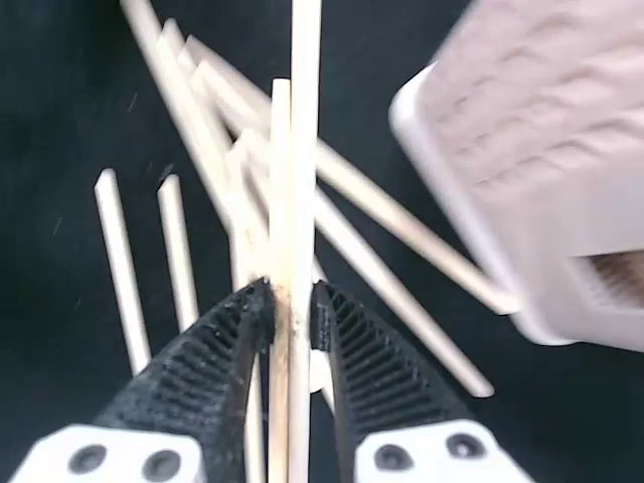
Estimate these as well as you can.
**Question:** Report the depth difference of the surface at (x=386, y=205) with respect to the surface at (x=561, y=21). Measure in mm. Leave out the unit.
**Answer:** 93

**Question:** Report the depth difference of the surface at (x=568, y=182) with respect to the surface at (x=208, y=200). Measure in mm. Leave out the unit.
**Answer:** -53

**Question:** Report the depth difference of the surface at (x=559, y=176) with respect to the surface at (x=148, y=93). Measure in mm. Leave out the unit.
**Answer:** -54

